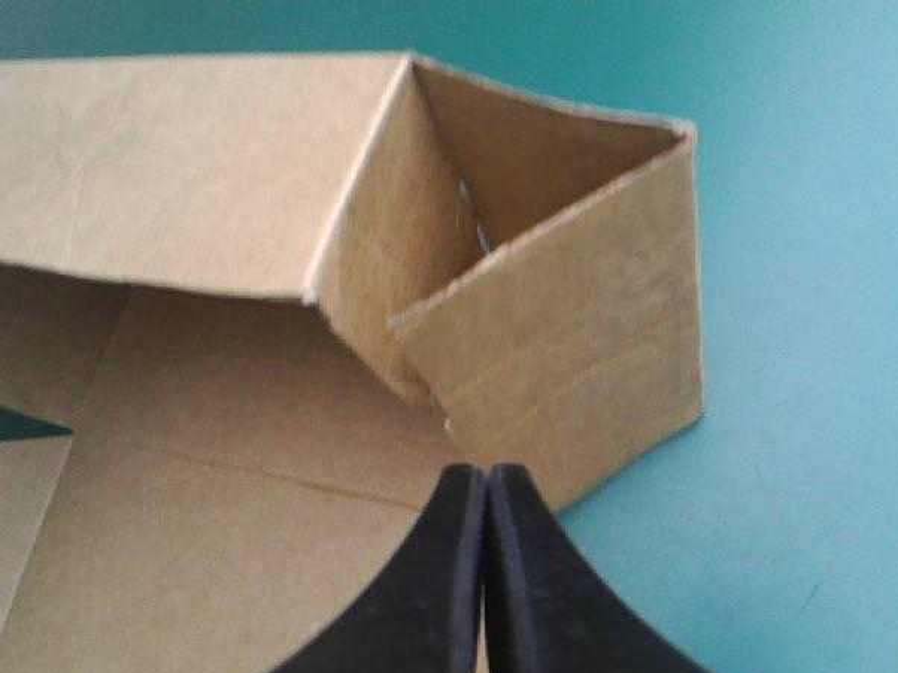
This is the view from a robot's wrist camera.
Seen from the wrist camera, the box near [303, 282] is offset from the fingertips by 2 in left.
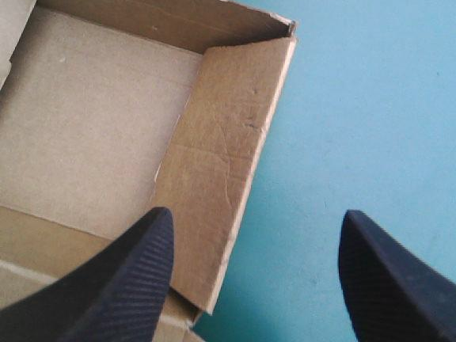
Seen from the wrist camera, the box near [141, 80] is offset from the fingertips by 4 in left.
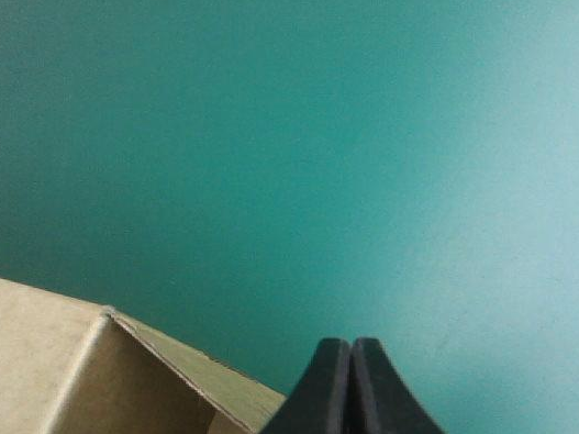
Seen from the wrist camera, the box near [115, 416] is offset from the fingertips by 3 in left.
